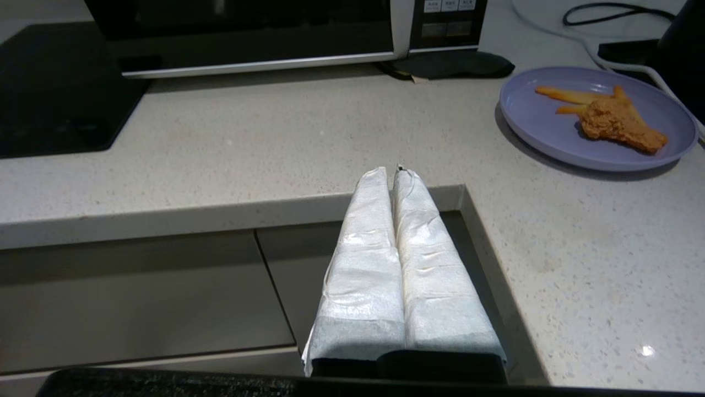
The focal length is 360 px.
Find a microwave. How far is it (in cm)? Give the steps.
Position in the image: (172, 37)
Edges: (105, 39), (478, 39)
Apparent span = 478 - 105 = 373 px
Physical span ≈ 46.8 cm
Depth = focal length · physical span / apparent span = 360 · 46.8 / 373 = 45.2 cm
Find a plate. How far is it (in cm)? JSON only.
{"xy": [547, 130], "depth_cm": 37.9}
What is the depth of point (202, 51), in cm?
44.3
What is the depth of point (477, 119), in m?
0.39
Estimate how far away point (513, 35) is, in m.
0.53
